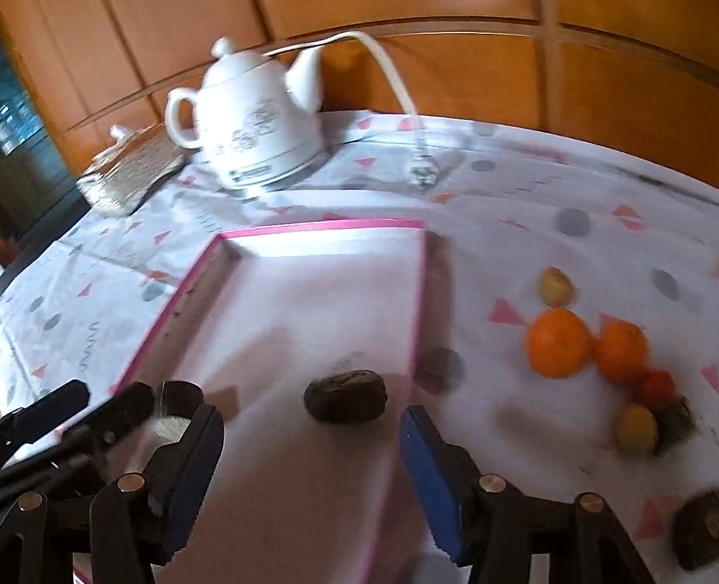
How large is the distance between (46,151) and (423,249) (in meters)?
4.426

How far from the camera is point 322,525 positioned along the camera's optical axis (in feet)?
0.508

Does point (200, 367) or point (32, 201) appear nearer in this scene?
point (200, 367)

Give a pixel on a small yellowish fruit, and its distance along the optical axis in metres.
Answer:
[555,286], 0.222 metres

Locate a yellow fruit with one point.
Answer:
(635, 427)

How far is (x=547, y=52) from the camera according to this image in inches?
11.94

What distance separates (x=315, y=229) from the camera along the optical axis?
11.65 inches

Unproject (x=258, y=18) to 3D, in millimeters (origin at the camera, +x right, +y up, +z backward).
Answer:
(-132, 412, -417)

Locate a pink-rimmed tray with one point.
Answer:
[412,302]

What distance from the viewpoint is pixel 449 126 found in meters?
0.393

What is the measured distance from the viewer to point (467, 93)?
1.273 feet

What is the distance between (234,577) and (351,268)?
0.229 metres

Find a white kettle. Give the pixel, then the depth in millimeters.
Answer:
(252, 128), 361 millimeters

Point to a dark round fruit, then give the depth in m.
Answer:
(345, 396), 0.180 m

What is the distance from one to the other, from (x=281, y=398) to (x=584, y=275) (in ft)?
0.786

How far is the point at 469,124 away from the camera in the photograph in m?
0.381

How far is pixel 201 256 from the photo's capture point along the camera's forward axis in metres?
0.292

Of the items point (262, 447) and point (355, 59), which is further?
point (355, 59)

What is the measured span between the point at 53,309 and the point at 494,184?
55.6cm

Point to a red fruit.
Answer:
(658, 385)

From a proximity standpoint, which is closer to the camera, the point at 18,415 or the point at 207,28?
the point at 18,415

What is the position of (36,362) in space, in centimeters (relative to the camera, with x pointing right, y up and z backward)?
(-36.4, -7.6, -28.8)

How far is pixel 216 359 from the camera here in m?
0.244
